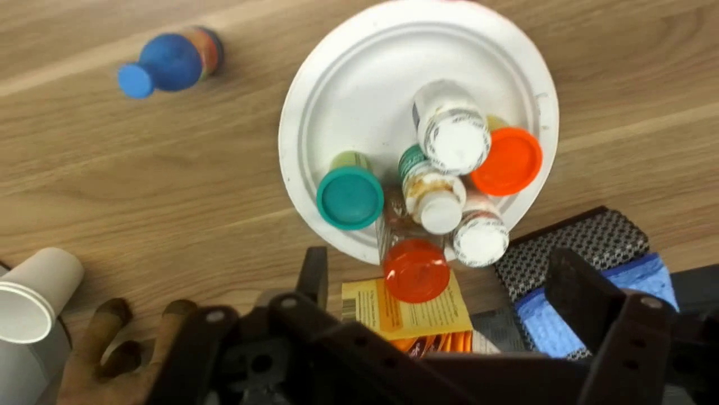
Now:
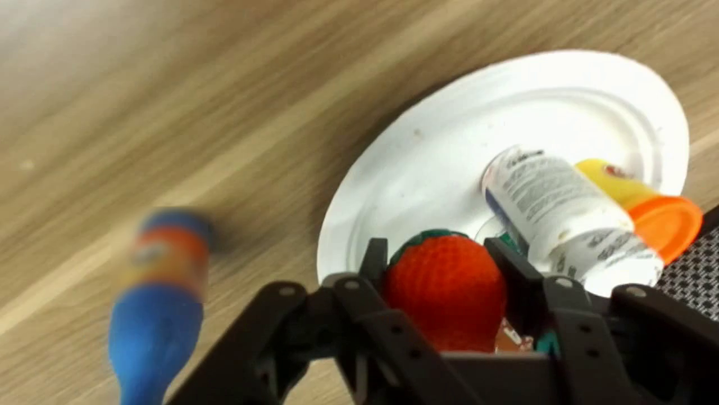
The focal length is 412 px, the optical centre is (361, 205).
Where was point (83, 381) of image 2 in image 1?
[86, 149]
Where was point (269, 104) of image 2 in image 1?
out of view
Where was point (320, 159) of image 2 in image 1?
[311, 33]
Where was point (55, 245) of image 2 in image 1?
[123, 23]
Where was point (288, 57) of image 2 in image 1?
out of view
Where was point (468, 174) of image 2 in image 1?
[406, 89]
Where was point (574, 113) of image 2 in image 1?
[485, 66]
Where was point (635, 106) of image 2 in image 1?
[522, 68]
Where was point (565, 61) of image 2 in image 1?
[477, 13]
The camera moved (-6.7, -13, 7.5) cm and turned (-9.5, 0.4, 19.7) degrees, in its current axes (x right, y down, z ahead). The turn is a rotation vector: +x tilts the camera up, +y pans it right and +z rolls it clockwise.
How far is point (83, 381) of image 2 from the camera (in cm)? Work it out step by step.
Same point in image 1: (86, 149)
Lens distortion: small
Corrected for the turn = (86, 149) rotated by (9.5, -0.4, -19.7) degrees = (62, 179)
Parallax in y = 179 − 381 = -202 px
Pixels from centre = 179 − 205 = -26 px
Depth = (focal length × move down − pixels from centre × move ahead) ÷ parallax = (412 × (-13) − (-26) × 7.5) ÷ (-202) = (-5356 − (-195)) ÷ (-202) = -5161 ÷ (-202) = 25.5 cm
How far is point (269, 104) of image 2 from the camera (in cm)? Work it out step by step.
Same point in image 1: out of view, so can't triangulate
Depth by eye ≈ 18.2 cm
